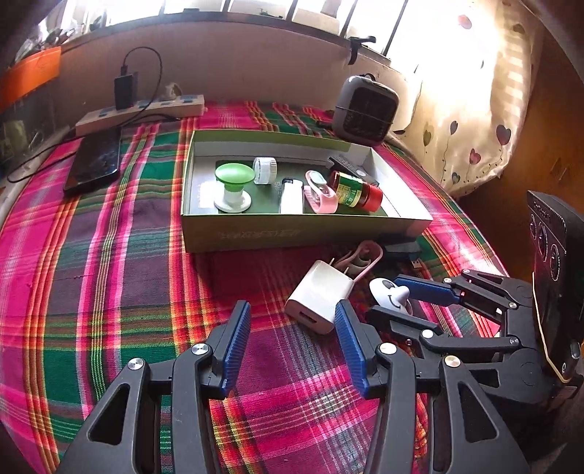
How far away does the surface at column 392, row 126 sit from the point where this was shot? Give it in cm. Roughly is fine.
56
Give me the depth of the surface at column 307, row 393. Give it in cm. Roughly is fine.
11
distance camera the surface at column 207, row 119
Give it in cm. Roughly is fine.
31
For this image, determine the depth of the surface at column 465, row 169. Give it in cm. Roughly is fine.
48
